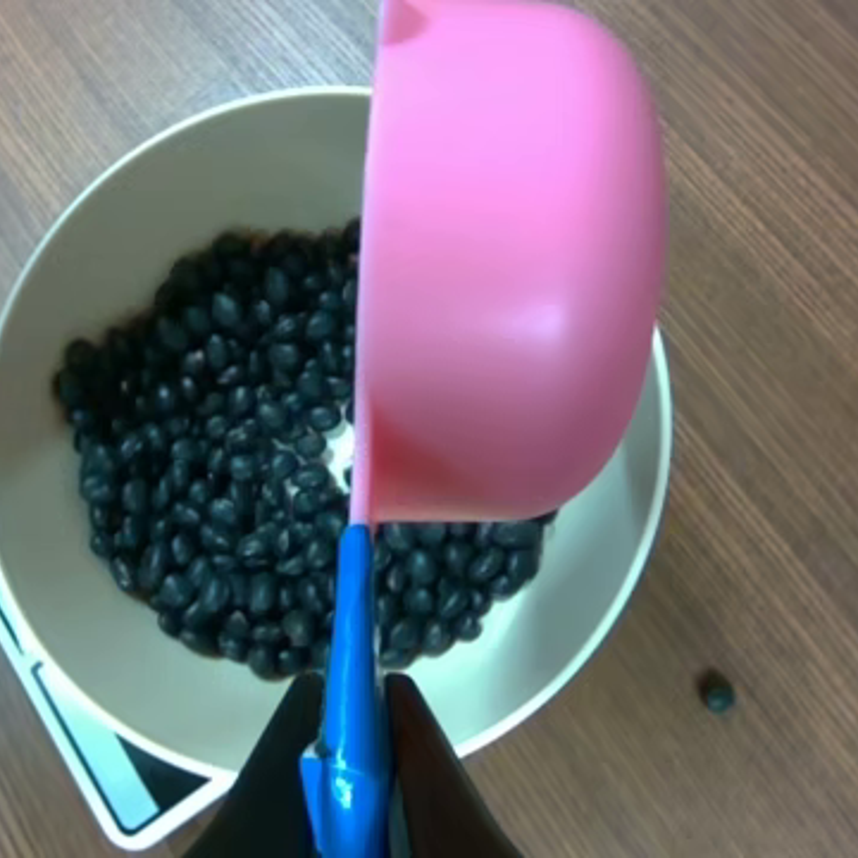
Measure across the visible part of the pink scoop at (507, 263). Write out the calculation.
True size: about 3.9 cm
Edge pixels: (360, 258), (663, 270)
Apparent size = sqrt((663 - 360)^2 + (270 - 258)^2) = 303 px
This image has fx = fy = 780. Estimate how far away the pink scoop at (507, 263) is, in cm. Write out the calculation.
Distance from the camera = focal length * true size / apparent size = 780 * 3.9 / 303 = 10.0 cm
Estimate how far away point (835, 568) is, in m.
0.249
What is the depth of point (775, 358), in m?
0.263
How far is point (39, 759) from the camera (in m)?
0.285
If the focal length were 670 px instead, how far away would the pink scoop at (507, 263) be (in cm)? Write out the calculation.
Distance from the camera = focal length * true size / apparent size = 670 * 3.9 / 303 = 8.6 cm
